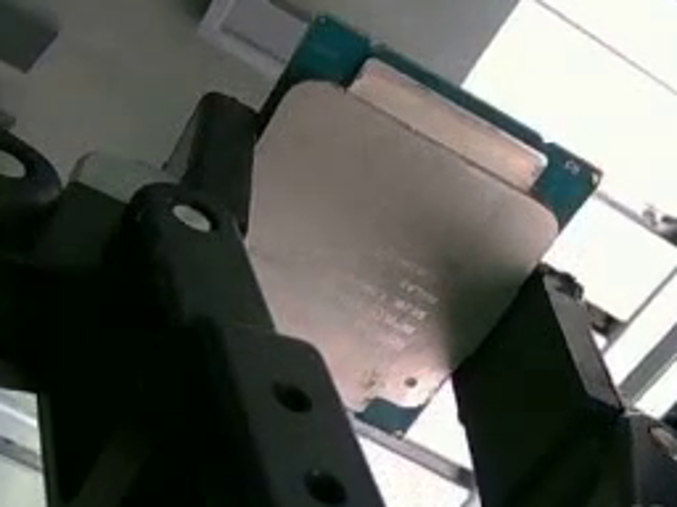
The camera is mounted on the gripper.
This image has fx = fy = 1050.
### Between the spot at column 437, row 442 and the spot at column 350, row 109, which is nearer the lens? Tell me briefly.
The spot at column 350, row 109 is nearer.

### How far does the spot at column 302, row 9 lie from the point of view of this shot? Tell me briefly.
29.9 centimetres from the camera.

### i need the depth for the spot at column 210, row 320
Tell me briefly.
Somewhere near 9.0 centimetres.

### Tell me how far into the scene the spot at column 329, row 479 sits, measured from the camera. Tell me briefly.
Looks like 7.8 centimetres.

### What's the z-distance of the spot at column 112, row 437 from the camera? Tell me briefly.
About 9.5 centimetres from the camera.

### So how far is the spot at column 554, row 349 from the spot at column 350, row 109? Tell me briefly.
4.1 centimetres

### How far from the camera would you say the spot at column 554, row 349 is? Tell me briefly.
Maybe 13.6 centimetres.

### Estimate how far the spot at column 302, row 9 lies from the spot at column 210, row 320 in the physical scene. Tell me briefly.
They're about 22.2 centimetres apart.

